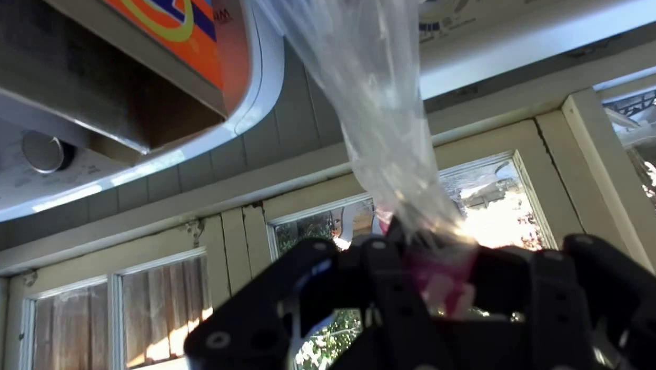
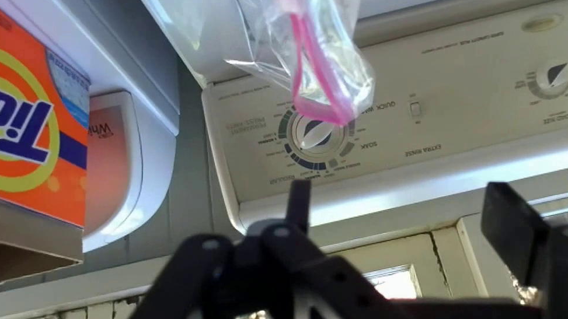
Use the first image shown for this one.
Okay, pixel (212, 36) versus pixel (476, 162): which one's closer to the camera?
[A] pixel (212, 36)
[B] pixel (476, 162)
A
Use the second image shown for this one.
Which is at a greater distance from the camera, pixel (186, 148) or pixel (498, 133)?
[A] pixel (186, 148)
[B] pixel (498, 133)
A
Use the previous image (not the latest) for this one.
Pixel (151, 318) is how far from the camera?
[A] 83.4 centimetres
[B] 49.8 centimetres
A
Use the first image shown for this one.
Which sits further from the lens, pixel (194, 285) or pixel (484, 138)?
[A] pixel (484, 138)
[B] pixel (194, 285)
B
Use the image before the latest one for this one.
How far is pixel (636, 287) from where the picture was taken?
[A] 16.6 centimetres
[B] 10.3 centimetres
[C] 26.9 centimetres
B
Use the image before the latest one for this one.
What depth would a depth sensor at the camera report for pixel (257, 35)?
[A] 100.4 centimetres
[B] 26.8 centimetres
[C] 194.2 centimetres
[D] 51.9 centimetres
D
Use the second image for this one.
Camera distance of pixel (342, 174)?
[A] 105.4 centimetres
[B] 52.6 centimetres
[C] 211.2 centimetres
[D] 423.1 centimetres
B
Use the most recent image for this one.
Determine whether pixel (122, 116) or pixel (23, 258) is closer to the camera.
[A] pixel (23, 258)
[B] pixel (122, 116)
A
